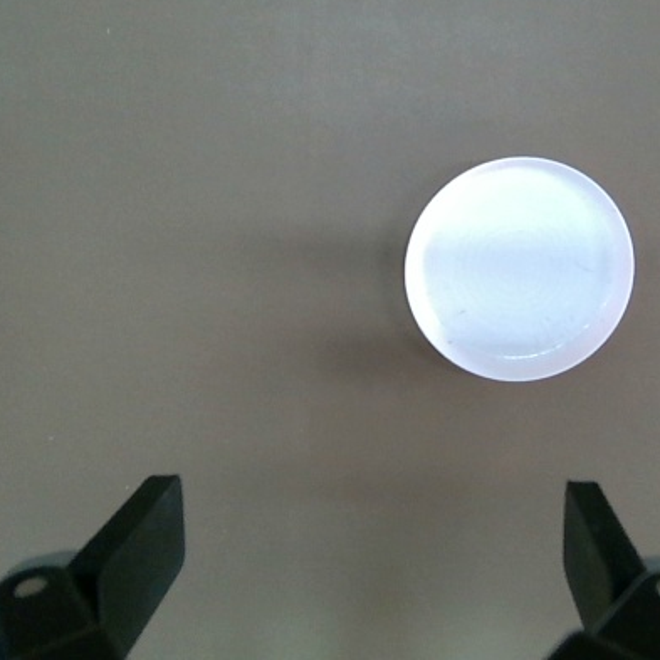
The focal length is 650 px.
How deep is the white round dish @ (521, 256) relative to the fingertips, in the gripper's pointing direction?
37.3 cm
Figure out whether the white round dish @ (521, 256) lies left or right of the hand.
Right
